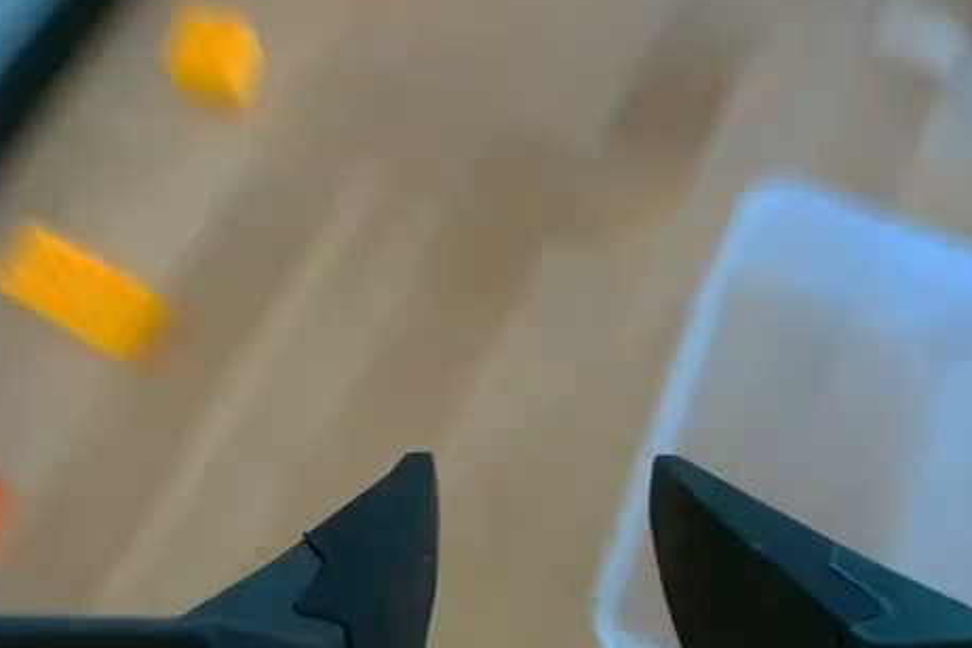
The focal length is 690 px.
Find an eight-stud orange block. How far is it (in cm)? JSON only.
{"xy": [49, 275], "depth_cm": 28.3}
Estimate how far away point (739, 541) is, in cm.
7.6
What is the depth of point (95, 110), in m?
0.32
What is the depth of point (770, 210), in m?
0.27
